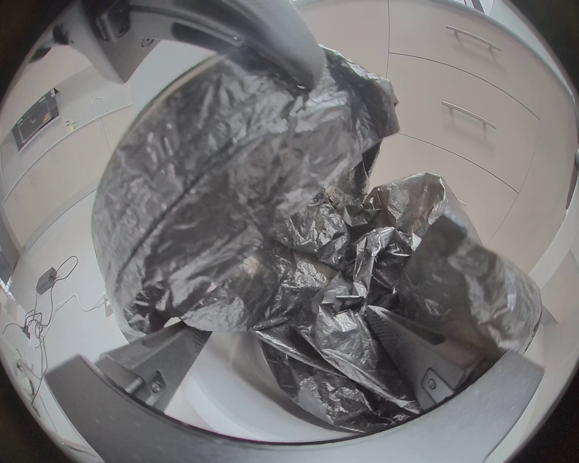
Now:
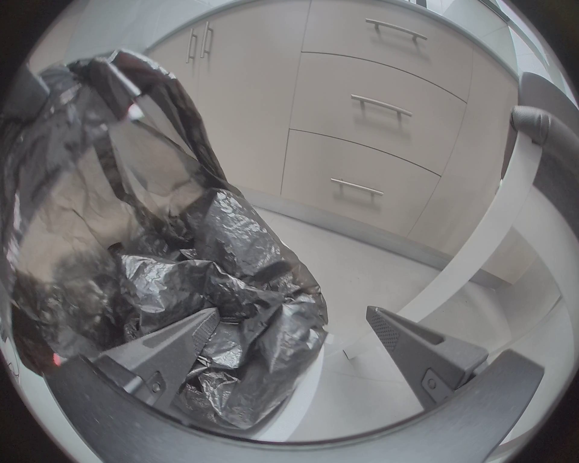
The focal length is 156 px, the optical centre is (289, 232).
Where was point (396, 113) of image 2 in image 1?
[481, 123]
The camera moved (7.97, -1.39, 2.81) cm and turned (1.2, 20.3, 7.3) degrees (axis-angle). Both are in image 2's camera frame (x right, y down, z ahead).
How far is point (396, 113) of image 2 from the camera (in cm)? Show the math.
Same point in image 1: (481, 123)
Lens distortion: too large to triangulate
Depth by eye ≈ 27.9 cm
